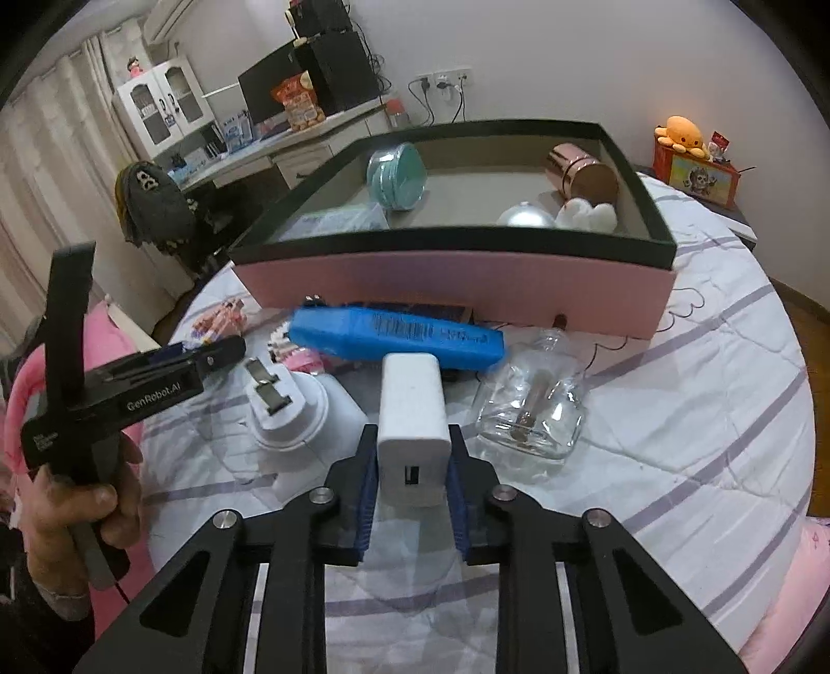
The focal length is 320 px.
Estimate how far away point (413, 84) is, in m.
1.010
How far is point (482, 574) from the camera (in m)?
0.097
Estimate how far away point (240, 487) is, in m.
0.145
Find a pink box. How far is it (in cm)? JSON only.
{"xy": [457, 288], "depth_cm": 16.0}
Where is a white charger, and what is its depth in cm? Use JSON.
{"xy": [413, 415], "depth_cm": 10.2}
